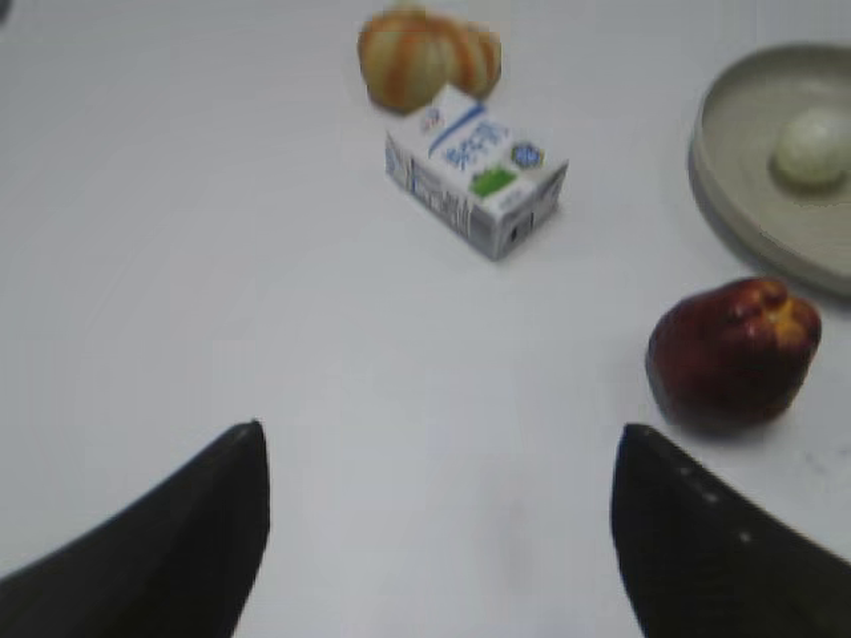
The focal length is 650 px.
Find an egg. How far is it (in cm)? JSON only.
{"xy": [814, 145], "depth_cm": 42.4}
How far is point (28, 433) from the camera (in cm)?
37.1
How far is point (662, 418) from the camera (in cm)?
36.2
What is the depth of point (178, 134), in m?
0.51
